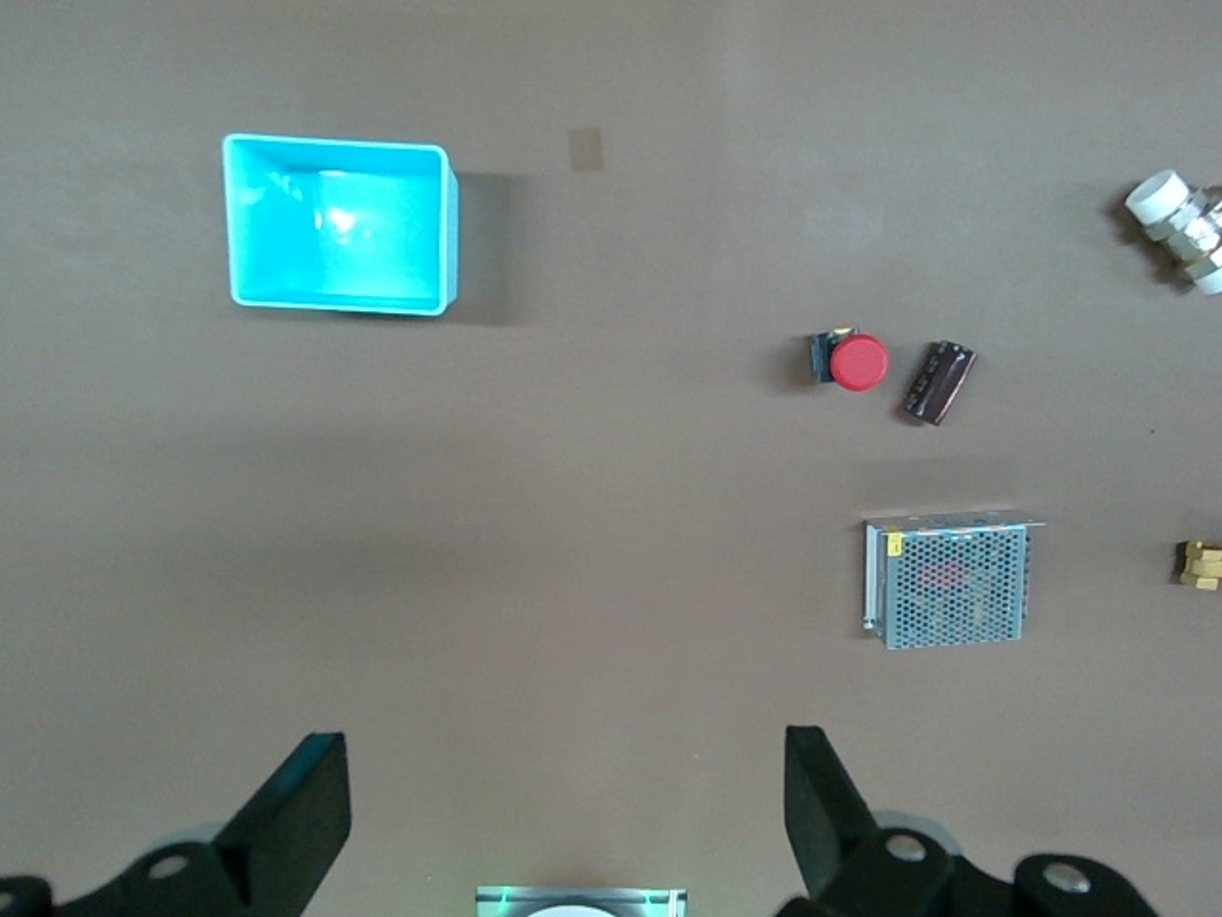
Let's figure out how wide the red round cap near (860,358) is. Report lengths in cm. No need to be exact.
I'd put it at 4 centimeters.

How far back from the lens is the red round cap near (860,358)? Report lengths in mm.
501 millimeters.

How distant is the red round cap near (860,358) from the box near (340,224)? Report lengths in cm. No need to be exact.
The distance is about 39 centimeters.

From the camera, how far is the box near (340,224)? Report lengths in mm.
Roughly 548 millimeters.

